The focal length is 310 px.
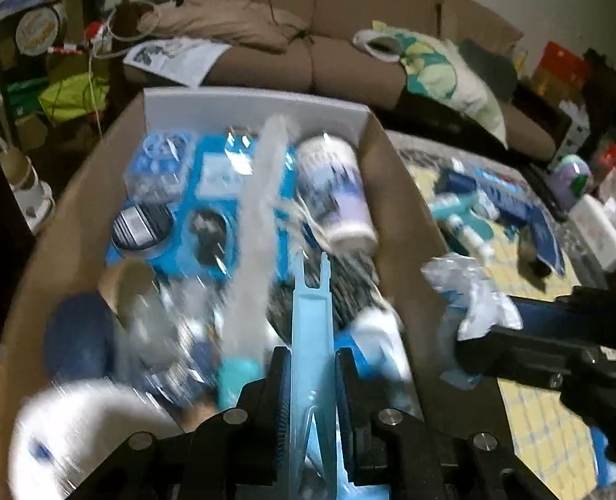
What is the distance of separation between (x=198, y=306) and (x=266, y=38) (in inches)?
35.92

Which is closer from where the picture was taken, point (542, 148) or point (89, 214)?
point (89, 214)

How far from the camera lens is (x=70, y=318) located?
0.136m

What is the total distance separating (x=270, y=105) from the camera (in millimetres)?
304

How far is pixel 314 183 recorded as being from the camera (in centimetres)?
28.8

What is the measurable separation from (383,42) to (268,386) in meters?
1.275

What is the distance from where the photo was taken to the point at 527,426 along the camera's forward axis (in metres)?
0.223

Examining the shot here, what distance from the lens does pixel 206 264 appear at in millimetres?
233

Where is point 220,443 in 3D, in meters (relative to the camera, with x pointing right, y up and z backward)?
(-0.022, -0.048, -0.064)

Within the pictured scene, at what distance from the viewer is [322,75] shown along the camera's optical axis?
88.0 centimetres

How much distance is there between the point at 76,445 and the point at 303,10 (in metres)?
1.554

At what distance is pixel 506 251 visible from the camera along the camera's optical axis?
0.401 m

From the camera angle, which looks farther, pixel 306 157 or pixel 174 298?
pixel 306 157

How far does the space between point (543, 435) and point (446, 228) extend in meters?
0.284

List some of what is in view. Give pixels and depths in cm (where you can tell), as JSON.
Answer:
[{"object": "light blue forked plastic clip", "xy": [312, 336], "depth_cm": 12.8}, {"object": "open cardboard box", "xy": [77, 205], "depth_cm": 17.2}, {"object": "brown sofa", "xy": [340, 39]}]

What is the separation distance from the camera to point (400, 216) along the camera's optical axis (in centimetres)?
25.2

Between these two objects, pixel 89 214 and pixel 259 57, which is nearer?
pixel 89 214

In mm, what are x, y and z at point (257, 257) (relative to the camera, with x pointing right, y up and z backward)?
(-34, -5, -210)
